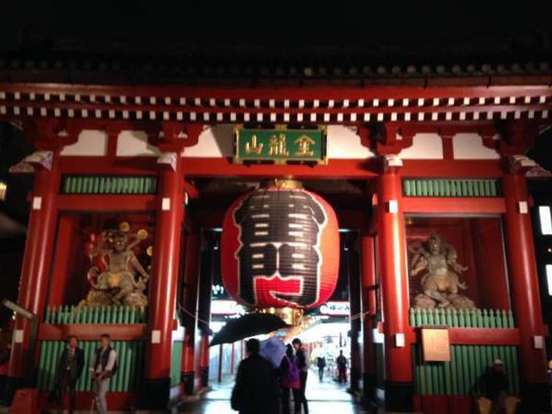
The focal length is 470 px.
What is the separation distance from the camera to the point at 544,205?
3192cm

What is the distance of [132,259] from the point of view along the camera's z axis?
10539mm

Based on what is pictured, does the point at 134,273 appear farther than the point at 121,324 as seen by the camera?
Yes

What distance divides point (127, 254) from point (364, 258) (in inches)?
244

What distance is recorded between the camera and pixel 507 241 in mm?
9375

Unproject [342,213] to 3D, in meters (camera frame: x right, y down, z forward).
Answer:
(1.88, 0.19, 13.36)

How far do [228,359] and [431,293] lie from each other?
63.3 ft

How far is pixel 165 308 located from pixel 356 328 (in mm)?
6856

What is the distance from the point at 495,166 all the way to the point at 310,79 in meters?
4.33

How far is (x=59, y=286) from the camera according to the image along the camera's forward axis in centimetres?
991

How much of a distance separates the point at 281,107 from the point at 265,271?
3.20m

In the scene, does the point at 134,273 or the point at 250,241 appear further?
the point at 134,273

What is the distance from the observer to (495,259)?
34.1ft

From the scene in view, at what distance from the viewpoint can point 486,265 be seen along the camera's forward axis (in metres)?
10.9

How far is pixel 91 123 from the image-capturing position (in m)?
10.2

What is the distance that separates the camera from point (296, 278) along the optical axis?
857cm

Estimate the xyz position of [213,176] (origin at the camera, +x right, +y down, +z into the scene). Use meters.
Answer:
(-1.37, -0.66, 10.35)

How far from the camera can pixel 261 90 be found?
29.3 feet

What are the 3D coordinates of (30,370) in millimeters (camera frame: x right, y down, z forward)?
(-4616, 3062, 8859)

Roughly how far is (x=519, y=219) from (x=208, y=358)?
10780 mm
